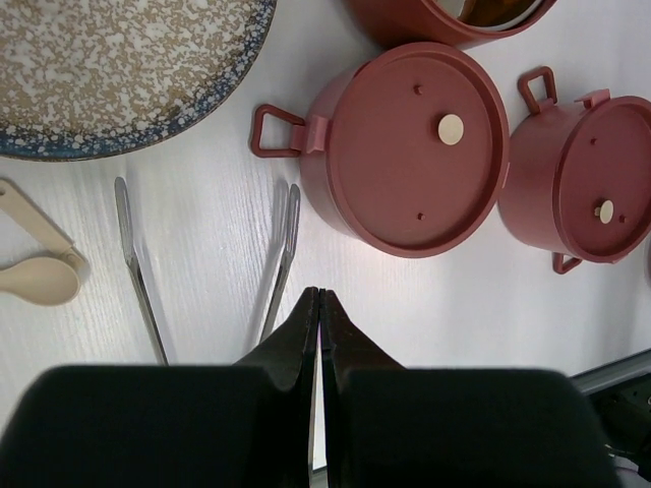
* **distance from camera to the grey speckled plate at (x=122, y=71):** 9.9 inches
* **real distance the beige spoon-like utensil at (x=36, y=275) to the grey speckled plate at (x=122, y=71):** 5.7 inches
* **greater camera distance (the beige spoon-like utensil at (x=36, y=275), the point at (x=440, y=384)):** the beige spoon-like utensil at (x=36, y=275)
